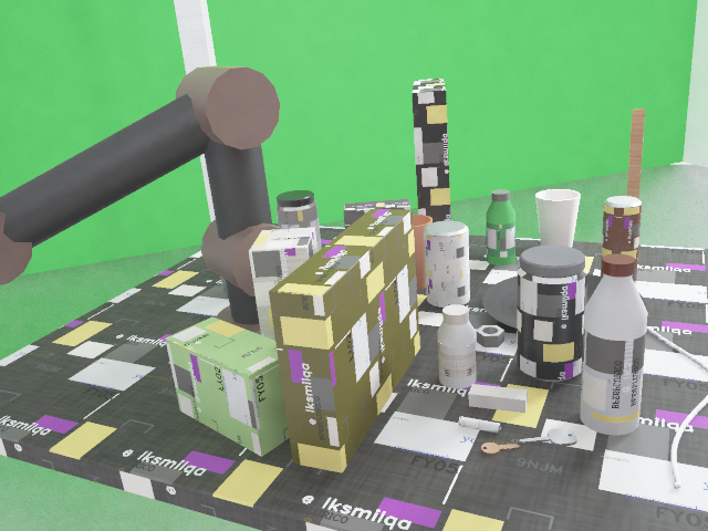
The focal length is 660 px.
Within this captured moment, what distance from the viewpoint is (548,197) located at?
1205mm

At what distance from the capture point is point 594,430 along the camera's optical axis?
69.1 cm

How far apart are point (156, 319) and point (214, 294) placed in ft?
0.371

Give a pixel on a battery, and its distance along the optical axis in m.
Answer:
[479,424], 0.705 m

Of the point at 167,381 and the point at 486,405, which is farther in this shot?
the point at 167,381

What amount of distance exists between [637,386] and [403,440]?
0.245m

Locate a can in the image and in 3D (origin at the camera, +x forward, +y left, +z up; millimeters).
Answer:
(447, 263), at (970, -137, 2)

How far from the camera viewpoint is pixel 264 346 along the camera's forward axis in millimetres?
719

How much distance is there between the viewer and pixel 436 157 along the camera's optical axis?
1.062 metres

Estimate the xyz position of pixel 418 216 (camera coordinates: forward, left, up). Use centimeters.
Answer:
(108.9, -10.7, 8.1)

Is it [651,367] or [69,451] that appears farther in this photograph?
[651,367]

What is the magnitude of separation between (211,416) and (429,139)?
0.557 metres

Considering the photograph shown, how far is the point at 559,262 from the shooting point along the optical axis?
0.741 meters

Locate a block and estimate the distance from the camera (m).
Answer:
[498,397], 0.737 m

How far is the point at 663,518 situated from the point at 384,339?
1.067 feet

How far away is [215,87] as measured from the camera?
0.787m

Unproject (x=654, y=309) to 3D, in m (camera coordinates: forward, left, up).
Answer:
(0.942, -0.428, -0.062)

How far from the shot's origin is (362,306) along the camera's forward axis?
685mm

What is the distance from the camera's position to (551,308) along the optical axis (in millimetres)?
747
